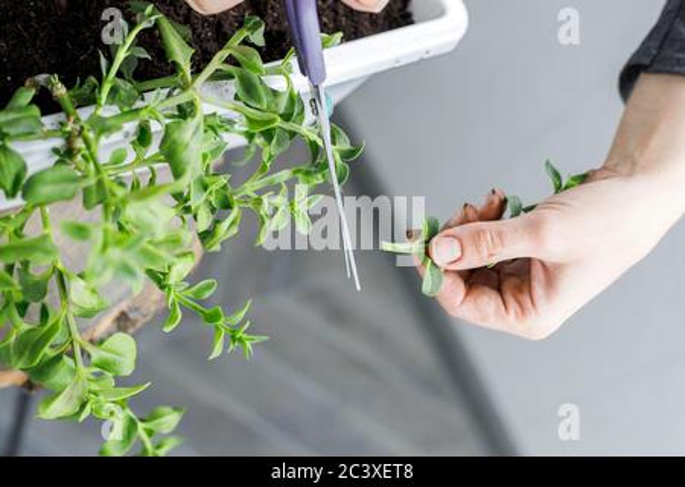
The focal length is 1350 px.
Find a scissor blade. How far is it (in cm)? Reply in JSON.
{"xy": [335, 181], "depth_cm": 72.4}
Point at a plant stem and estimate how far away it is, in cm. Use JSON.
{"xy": [64, 297], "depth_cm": 67.0}
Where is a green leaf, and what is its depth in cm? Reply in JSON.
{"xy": [175, 47], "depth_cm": 68.4}
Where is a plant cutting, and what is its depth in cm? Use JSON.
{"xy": [434, 230], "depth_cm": 78.6}
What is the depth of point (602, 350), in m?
1.10
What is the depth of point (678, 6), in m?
0.87
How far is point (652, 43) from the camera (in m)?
0.87
